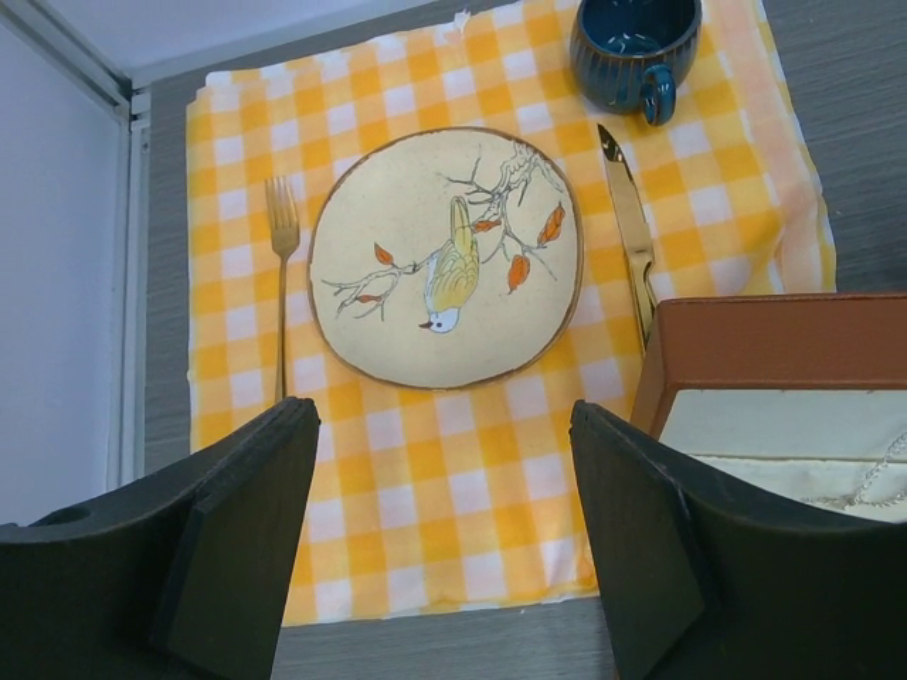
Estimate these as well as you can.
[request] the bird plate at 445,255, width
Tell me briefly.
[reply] Side to side, the width of the bird plate at 445,255 is about 19.4 cm.
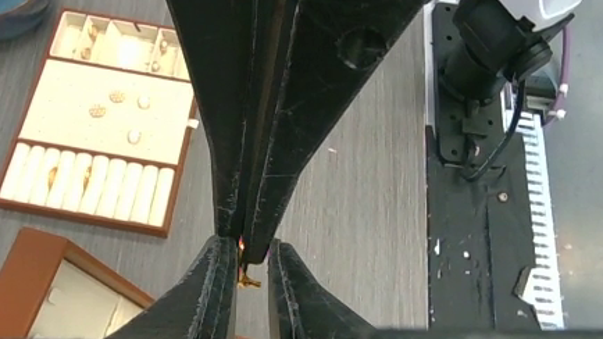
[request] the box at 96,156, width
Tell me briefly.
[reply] Side to side, the width of the box at 96,156 is about 15.6 cm.
